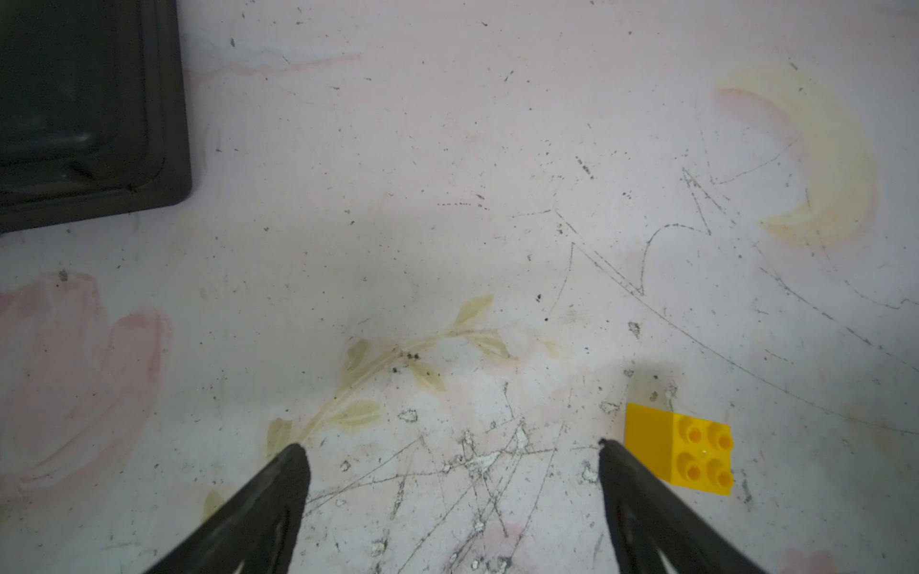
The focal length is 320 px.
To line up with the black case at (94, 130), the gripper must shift left.
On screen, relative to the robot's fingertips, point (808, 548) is lower.
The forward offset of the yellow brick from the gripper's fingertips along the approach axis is 5 centimeters.
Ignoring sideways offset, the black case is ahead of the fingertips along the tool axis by 9 centimeters.
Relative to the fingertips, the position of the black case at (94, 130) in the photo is higher.
